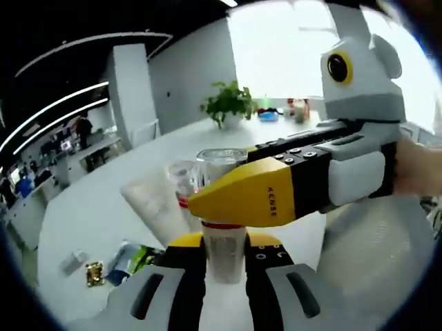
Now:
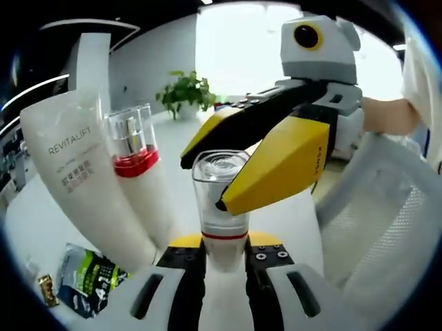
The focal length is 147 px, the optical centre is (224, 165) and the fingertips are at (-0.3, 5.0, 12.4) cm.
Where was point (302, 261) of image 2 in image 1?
[302, 262]
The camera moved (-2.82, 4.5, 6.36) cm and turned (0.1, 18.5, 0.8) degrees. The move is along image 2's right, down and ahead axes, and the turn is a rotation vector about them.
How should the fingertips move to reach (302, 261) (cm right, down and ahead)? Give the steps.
Same point in image 1: (302, 262)
Lens distortion: too large to triangulate
Estimated depth ≈ 13.2 cm
Right of the camera ≈ 9.7 cm
Down from the camera ≈ 11.9 cm
Offset = (right, down, depth) - fingertips = (9.7, 11.9, 13.2) - (-0.3, 5.0, 12.4) = (10.0, 6.9, 0.8) cm
Between the fingers? no
